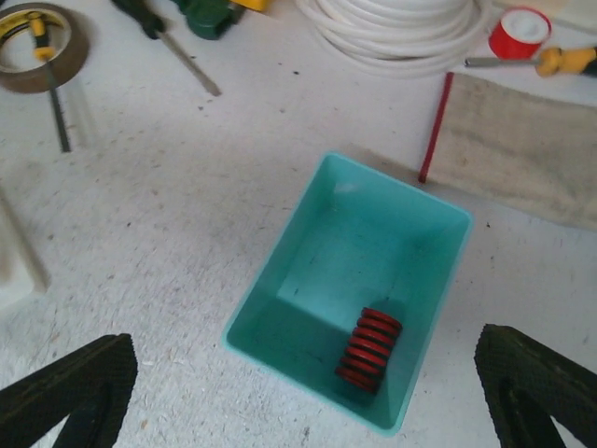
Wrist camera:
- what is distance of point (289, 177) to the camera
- about 0.319 m
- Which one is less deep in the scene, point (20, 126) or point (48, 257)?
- point (48, 257)
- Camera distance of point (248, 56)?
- about 0.367 m
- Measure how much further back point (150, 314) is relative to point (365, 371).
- about 0.037 m
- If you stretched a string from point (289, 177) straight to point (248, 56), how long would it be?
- about 0.144 m
